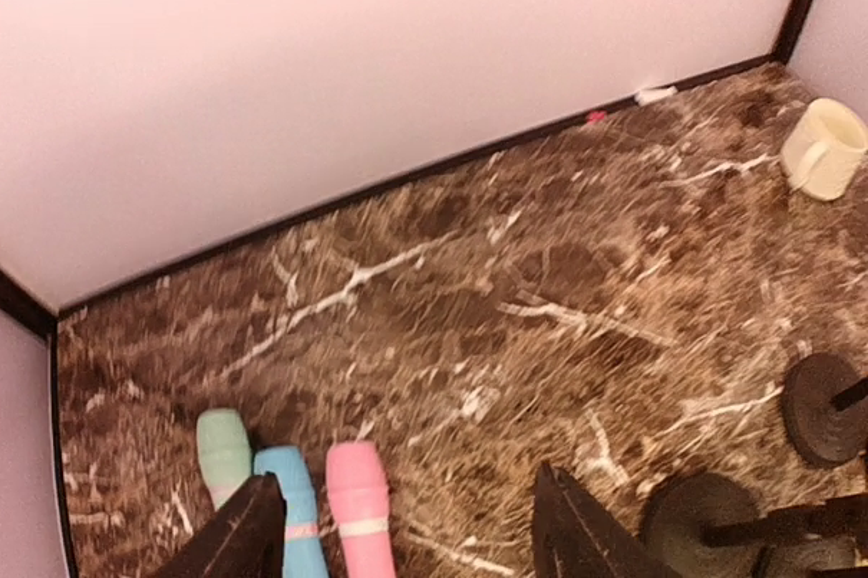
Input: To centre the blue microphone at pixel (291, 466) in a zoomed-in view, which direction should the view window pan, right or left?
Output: left
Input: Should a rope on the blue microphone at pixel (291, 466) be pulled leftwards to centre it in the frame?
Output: no
